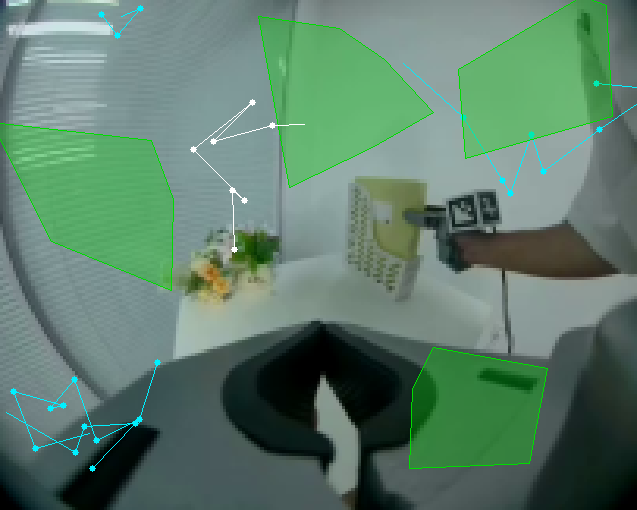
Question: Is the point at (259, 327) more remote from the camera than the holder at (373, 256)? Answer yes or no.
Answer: No

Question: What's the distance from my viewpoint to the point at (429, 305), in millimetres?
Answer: Approx. 456mm

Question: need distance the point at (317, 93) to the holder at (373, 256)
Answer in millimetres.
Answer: Approx. 1094mm

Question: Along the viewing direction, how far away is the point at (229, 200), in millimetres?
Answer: Approx. 693mm

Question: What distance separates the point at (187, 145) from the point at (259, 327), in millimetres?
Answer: Approx. 642mm

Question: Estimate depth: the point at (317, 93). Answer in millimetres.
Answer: Approx. 862mm

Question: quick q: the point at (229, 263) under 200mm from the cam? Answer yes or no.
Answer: No

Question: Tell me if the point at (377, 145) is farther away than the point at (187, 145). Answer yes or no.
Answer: Yes

